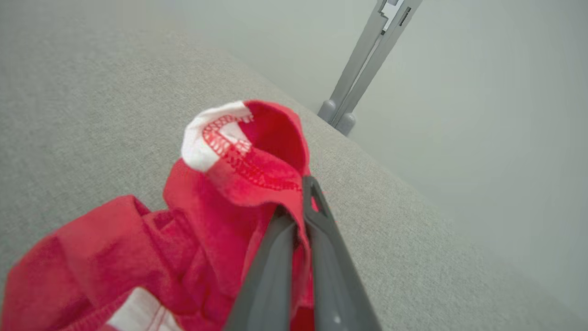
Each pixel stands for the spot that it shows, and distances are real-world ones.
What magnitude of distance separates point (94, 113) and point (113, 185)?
0.281 ft

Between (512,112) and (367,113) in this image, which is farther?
(367,113)

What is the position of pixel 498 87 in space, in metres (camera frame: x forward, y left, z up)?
(0.424, -0.394, 0.150)

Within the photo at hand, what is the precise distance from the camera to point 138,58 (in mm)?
274

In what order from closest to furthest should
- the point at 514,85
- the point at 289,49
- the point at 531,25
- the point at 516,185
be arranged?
the point at 531,25 → the point at 514,85 → the point at 516,185 → the point at 289,49

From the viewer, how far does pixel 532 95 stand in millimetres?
400

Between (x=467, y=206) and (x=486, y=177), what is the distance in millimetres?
97

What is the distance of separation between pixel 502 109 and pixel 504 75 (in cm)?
6.7

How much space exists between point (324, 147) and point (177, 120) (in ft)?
0.552

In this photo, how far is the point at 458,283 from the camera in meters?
0.221

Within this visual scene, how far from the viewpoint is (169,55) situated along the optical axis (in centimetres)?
29.9

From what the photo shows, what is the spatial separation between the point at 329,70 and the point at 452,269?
514 millimetres

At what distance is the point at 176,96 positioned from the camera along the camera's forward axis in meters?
0.251

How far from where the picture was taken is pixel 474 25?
400 millimetres

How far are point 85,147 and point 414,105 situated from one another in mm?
580

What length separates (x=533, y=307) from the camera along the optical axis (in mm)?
240

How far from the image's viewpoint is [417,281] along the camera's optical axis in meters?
0.205

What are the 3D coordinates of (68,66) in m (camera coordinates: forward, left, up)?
(0.230, 0.240, 0.105)

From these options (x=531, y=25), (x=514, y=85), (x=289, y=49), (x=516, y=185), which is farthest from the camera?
(x=289, y=49)

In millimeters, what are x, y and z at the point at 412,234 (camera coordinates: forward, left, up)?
(242, -127, -74)

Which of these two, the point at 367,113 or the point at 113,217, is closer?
the point at 113,217

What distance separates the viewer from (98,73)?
23.7 centimetres

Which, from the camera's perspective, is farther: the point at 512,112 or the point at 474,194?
the point at 474,194
